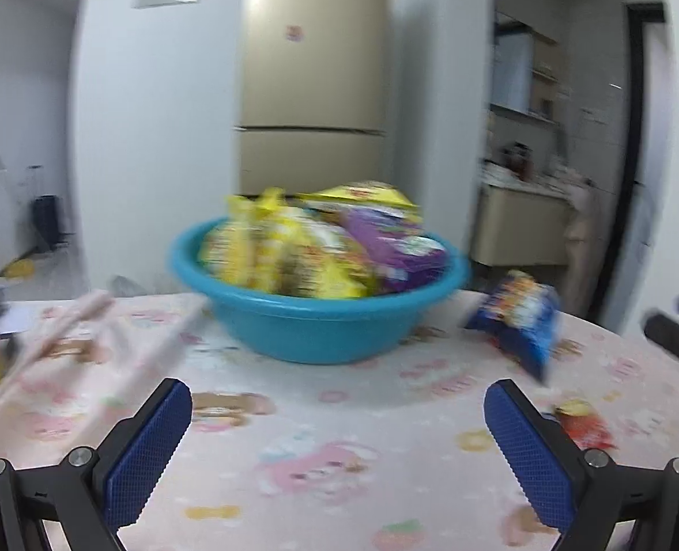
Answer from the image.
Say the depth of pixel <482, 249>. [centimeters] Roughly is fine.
Estimated at 164 cm.

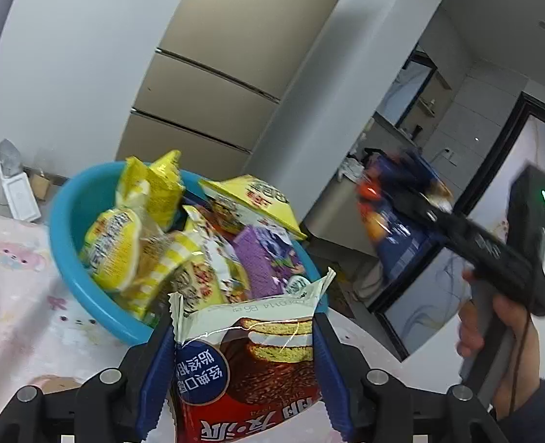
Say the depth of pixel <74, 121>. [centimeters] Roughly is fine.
Estimated at 130 cm.

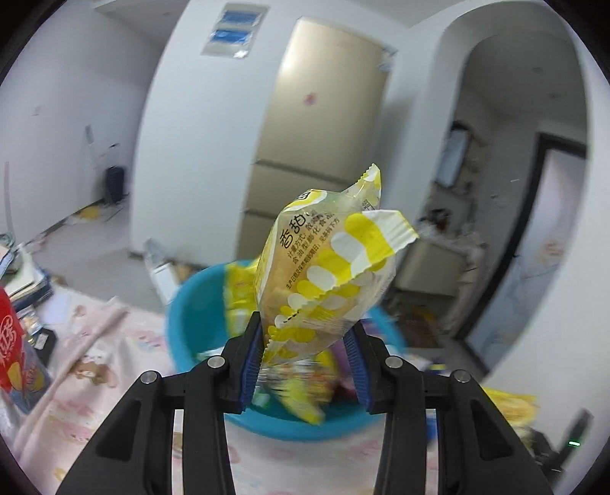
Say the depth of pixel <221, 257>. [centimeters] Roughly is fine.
Estimated at 172 cm.

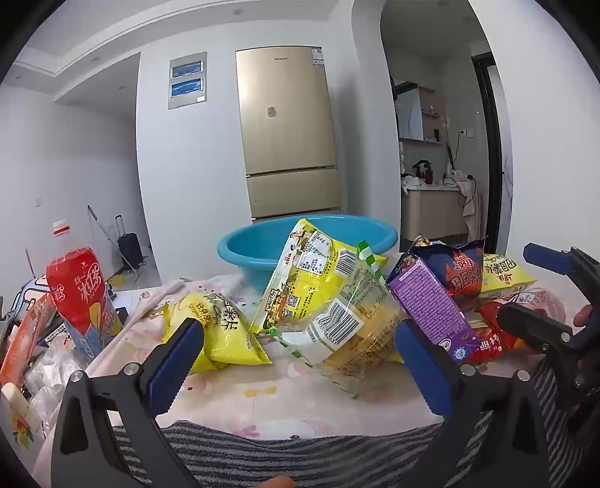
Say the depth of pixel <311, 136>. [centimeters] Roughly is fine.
Estimated at 117 cm.

